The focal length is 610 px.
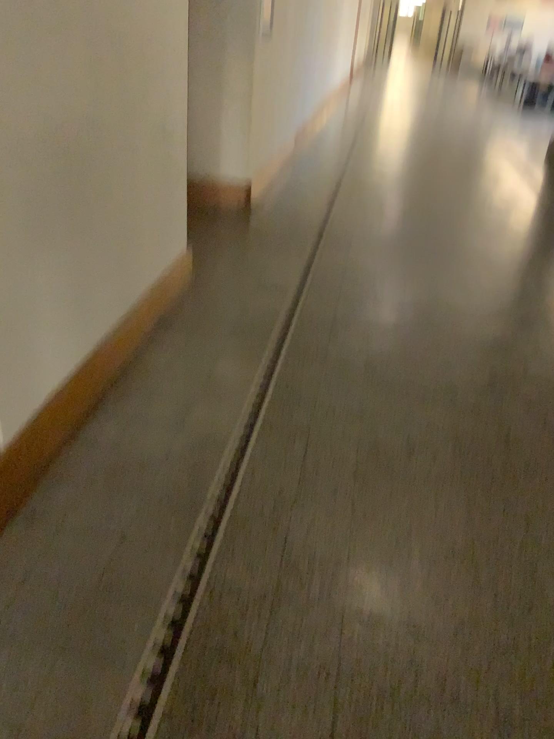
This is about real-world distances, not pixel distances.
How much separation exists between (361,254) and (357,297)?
608 mm

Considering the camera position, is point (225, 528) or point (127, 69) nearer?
point (225, 528)

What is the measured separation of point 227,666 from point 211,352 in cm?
160

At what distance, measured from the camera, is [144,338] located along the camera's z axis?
2955 millimetres

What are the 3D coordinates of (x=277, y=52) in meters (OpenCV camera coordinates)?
(0.01, -2.36, 4.66)

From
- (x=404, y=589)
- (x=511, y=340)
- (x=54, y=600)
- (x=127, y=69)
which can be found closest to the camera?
(x=54, y=600)

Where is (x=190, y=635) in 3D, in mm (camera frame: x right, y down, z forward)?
(-227, 727, 1626)

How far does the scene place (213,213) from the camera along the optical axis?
15.4ft

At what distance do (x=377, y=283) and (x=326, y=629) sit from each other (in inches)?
96.9

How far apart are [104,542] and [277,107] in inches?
158

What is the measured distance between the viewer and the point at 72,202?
207 centimetres

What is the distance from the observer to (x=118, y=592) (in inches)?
67.9

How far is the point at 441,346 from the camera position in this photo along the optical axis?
3168 millimetres

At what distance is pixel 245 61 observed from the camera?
455 cm

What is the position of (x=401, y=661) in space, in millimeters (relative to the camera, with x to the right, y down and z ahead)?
(329, 787, 1608)

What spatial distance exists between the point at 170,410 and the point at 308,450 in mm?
590

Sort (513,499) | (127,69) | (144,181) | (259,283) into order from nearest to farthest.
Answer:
(513,499), (127,69), (144,181), (259,283)

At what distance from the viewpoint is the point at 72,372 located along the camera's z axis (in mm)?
2240

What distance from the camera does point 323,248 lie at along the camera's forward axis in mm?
4125

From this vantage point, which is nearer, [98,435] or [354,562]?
[354,562]

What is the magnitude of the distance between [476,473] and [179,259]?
190 cm

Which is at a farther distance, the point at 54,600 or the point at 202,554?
the point at 202,554

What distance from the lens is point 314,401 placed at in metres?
2.64
